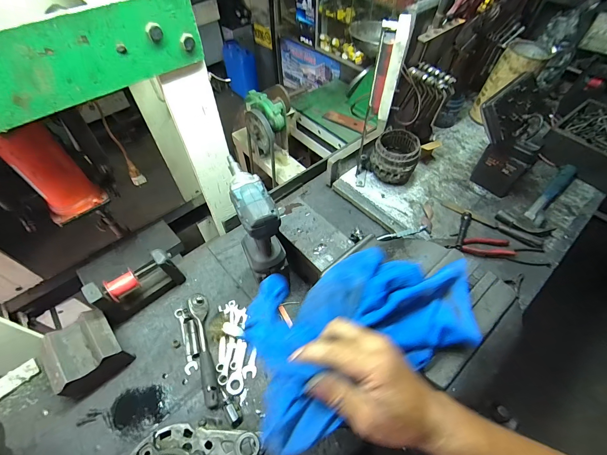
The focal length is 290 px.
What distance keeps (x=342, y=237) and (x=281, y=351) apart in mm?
379

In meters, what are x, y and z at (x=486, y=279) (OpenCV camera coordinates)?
(0.277, 0.078, 0.444)

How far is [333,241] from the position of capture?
2.101 feet

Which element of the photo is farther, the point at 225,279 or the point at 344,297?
the point at 225,279

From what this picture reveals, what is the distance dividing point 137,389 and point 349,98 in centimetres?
121.5

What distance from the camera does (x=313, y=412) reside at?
0.895 feet

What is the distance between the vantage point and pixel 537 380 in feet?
4.290

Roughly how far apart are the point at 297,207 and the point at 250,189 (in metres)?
0.224

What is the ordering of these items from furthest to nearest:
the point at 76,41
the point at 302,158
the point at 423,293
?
the point at 302,158
the point at 76,41
the point at 423,293

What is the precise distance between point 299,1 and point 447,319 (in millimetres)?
1594

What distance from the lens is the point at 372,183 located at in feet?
2.999

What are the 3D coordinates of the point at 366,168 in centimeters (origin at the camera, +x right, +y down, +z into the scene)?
(19.9, -18.7, 93.3)

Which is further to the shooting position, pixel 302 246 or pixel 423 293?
pixel 302 246

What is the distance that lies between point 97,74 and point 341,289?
543 mm

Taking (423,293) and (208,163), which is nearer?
(423,293)

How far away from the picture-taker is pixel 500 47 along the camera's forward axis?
92.3 cm

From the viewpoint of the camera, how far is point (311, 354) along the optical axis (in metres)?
0.283

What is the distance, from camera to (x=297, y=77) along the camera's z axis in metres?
1.735

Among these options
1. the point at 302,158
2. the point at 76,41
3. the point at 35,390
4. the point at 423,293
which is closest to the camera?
the point at 423,293

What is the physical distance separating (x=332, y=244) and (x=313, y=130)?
830 mm

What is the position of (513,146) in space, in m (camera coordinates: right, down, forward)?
(0.551, -0.213, 0.769)

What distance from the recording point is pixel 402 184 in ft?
2.957

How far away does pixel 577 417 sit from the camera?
3.991 ft
